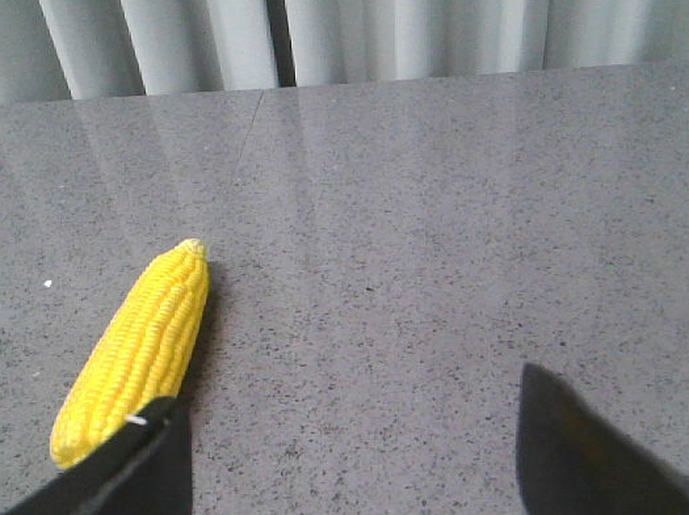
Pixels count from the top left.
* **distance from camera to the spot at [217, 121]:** 0.665 m.
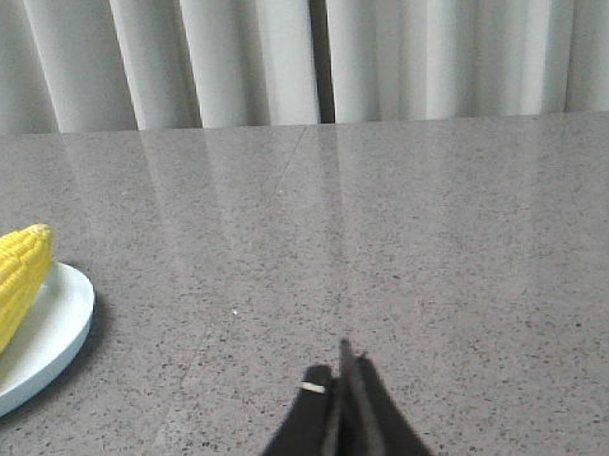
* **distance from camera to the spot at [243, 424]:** 0.337 m.
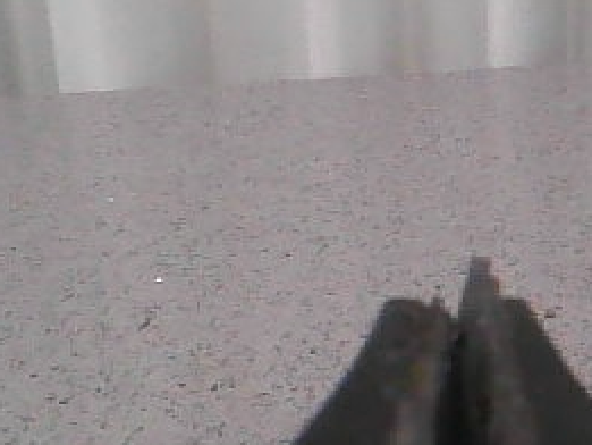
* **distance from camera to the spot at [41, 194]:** 0.661 m.
